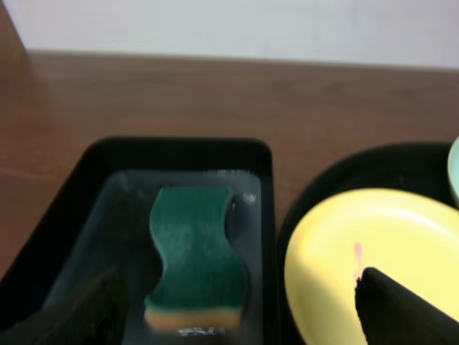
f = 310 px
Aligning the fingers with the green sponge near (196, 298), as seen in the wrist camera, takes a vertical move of 9.4 centimetres down.
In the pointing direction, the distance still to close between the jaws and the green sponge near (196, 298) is 7.8 centimetres.
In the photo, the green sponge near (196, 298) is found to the left of the gripper.
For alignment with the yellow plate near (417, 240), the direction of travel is right.
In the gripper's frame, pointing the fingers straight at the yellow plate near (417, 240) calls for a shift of 15.3 centimetres right and 9.8 centimetres down.
